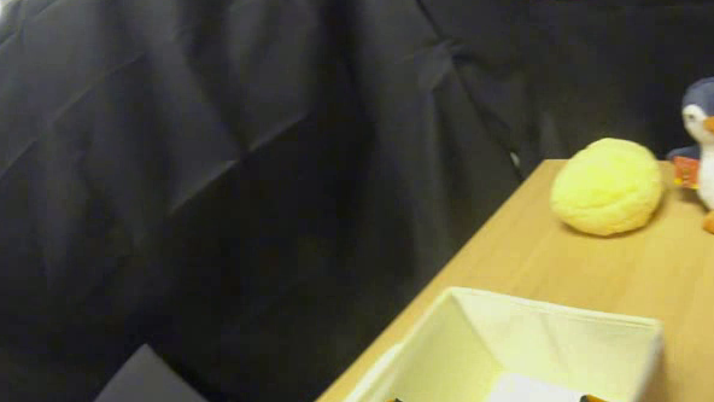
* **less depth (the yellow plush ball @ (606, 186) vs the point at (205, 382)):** the yellow plush ball @ (606, 186)
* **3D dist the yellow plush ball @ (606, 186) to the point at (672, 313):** 21.5 centimetres
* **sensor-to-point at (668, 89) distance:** 58.2 centimetres
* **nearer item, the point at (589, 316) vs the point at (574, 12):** the point at (589, 316)
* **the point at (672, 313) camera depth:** 31.5 centimetres
